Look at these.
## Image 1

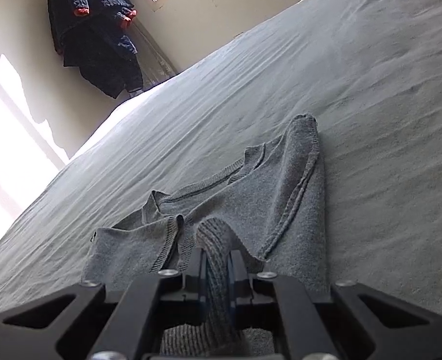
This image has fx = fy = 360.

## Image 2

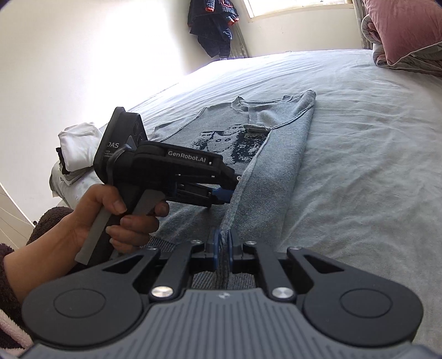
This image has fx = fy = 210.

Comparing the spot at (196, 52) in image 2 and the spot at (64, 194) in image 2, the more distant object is the spot at (196, 52) in image 2.
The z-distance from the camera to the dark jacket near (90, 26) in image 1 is 224.7 cm.
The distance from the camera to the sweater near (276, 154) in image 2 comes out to 29.1 cm.
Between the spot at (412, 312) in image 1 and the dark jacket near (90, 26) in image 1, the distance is 262.3 cm.
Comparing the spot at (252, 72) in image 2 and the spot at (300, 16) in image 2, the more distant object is the spot at (300, 16) in image 2.
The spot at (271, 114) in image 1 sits 49.0 cm from the camera.
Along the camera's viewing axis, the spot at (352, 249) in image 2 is 15.9 cm out.
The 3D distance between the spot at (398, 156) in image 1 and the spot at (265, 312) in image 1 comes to 20.8 cm.
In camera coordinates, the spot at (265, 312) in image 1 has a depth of 9.2 cm.
